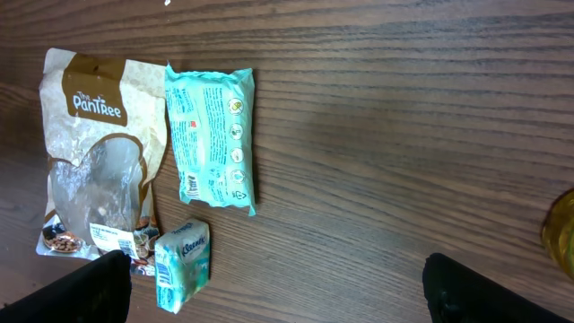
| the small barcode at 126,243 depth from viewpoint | 294 millimetres |
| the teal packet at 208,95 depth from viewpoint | 225 millimetres |
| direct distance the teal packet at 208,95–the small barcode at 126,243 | 183 millimetres |
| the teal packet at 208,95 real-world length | 116 millimetres |
